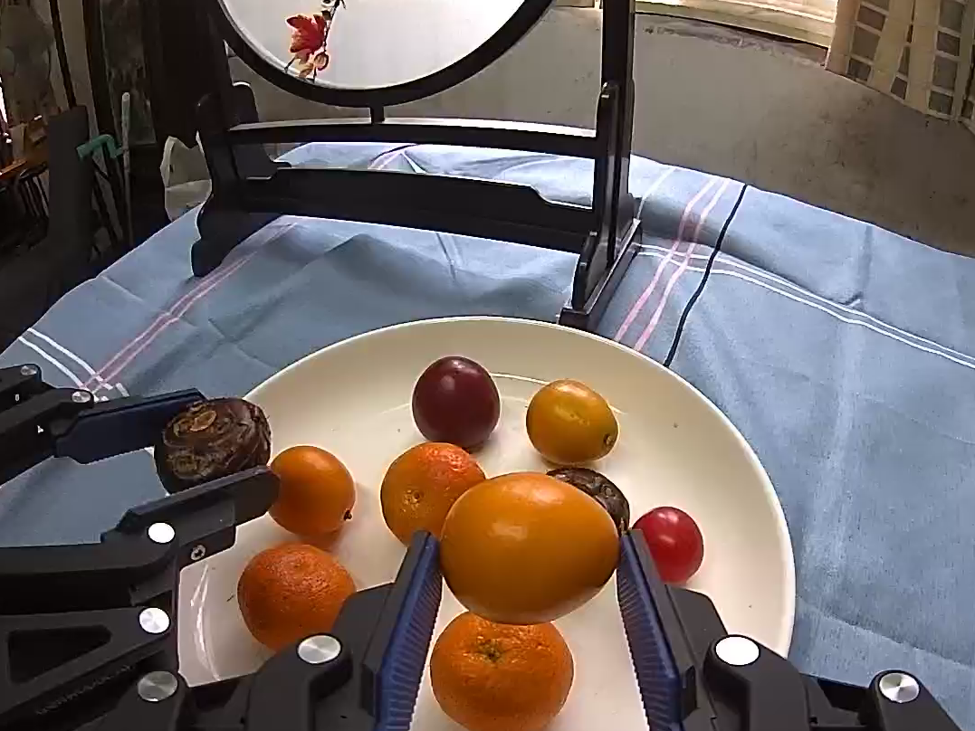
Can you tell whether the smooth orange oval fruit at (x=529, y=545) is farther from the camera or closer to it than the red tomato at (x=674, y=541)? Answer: closer
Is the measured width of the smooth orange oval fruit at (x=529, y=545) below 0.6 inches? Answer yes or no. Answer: no
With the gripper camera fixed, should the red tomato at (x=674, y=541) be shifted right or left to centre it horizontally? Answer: left
